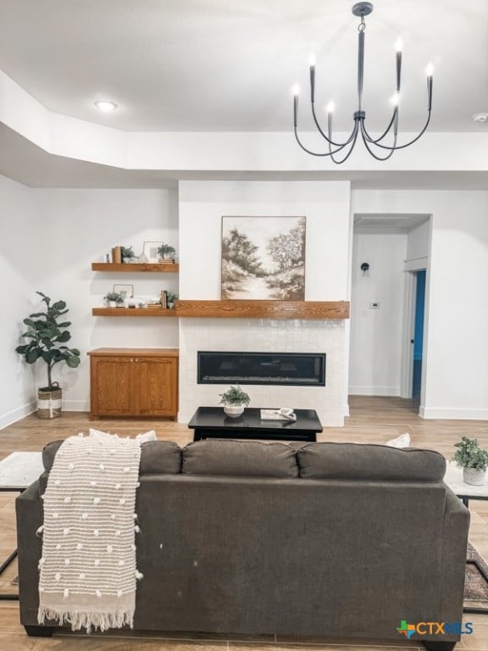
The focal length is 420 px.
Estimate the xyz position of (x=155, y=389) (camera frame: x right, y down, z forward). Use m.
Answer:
(-1.06, 0.77, 5.04)

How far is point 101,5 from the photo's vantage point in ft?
7.90

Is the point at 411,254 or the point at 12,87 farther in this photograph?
the point at 411,254

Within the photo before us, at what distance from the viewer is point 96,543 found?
1733 mm

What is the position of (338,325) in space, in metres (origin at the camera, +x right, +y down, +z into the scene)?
(1.12, 0.01, 4.99)

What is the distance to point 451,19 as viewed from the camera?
2512 mm

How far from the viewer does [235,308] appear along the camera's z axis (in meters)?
4.91

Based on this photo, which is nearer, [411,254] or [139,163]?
[139,163]

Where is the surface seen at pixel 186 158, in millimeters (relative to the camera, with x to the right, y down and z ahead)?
(-610, -1784, 4469)

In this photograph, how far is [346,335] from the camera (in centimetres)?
531

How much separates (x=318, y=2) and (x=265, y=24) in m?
0.35

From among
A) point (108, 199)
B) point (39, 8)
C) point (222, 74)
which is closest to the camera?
point (39, 8)

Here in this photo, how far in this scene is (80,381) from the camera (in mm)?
5535

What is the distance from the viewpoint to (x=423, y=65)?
3061mm

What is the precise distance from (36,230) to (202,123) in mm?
2698

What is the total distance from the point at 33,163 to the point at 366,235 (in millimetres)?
4567

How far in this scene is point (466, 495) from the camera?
2141 millimetres

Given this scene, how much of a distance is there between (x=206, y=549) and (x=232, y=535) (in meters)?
0.13

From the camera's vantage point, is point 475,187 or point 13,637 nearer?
point 13,637

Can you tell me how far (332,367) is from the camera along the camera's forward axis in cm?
499

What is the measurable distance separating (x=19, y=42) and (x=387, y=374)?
587 centimetres

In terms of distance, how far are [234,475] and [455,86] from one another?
3421 mm

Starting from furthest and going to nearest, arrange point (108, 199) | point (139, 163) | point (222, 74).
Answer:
point (108, 199), point (139, 163), point (222, 74)
